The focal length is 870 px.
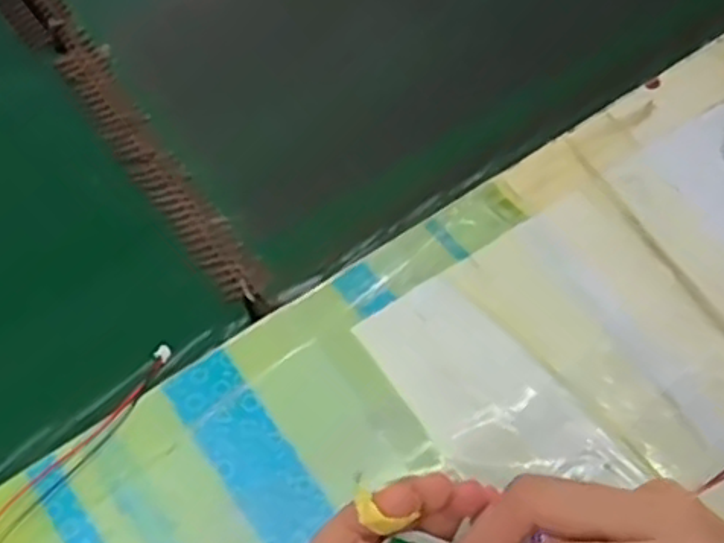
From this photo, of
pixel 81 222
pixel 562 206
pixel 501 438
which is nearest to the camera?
pixel 501 438

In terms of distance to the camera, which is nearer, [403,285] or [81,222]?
[403,285]

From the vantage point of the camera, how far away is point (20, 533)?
347 millimetres

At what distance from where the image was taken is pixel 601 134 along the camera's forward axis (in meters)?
0.449

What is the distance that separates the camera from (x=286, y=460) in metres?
0.365

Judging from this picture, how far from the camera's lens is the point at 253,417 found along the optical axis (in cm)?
37.4

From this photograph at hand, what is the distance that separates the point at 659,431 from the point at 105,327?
20.51 inches

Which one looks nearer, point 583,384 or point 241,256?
point 583,384

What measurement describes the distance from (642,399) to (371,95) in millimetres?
330

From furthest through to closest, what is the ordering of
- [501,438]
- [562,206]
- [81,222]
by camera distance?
[81,222] > [562,206] > [501,438]

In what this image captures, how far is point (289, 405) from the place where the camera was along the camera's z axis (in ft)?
1.234

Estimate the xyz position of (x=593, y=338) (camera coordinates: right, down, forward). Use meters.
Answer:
(0.106, 0.032, 0.395)

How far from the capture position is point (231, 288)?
43.1 centimetres

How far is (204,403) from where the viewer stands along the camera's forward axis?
379mm

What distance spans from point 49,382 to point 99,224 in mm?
142

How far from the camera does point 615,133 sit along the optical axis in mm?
450

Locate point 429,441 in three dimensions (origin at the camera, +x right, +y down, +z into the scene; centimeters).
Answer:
(2.9, 7.5, 37.1)

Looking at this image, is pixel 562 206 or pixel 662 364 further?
pixel 562 206

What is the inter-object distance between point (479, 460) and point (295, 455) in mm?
80

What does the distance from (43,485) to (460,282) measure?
0.668 feet

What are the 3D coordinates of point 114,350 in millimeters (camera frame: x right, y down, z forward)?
(-216, 71, 757)

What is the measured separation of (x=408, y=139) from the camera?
2.059 feet

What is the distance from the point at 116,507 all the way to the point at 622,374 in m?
0.228
